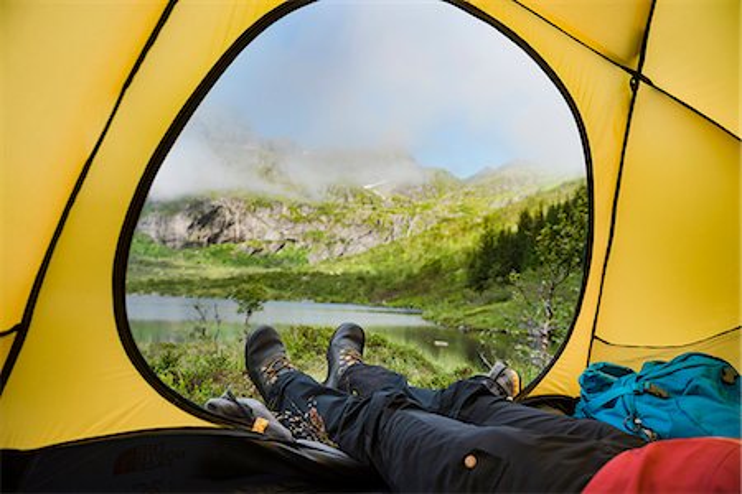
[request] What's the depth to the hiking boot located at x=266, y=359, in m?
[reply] I'd say 2.75 metres.
